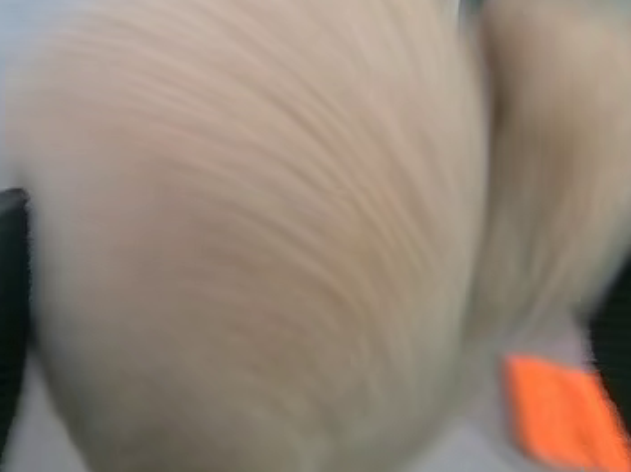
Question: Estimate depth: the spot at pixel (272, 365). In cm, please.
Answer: 6.3 cm

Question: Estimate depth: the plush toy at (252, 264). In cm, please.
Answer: 6.3 cm

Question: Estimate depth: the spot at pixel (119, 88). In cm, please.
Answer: 6.8 cm

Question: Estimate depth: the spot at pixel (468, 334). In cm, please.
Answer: 7.2 cm

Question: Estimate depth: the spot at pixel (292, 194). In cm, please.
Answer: 6.4 cm

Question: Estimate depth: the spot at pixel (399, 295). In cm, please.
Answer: 6.5 cm

